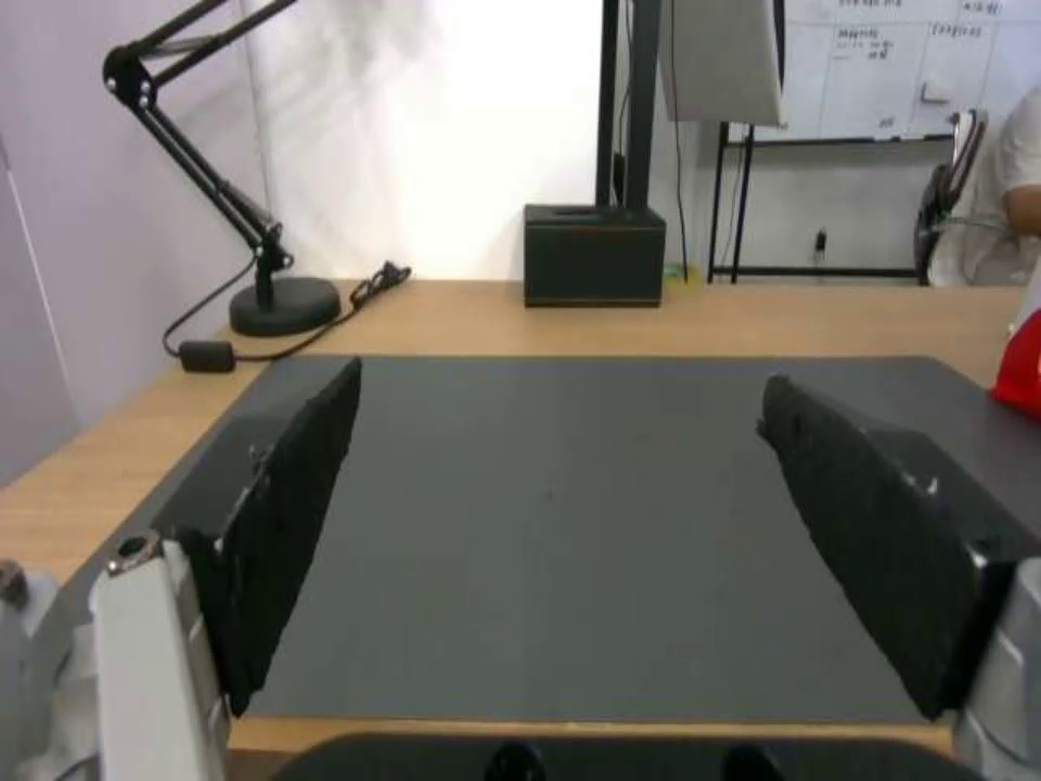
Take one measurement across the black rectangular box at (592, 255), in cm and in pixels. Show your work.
Actual size ≈ 19.9 cm
Edge pixels: (524, 255), (663, 255)
Size in the image = 663 - 524 = 139 px
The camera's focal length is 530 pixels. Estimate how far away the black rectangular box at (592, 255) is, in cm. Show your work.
Depth = focal length * actual size / size in the image = 530 * 19.9 / 139 = 75.9 cm
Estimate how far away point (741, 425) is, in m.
0.507
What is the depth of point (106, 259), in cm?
89.3
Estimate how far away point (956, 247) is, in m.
1.990
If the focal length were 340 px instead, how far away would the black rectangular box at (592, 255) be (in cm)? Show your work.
Depth = focal length * actual size / size in the image = 340 * 19.9 / 139 = 48.7 cm
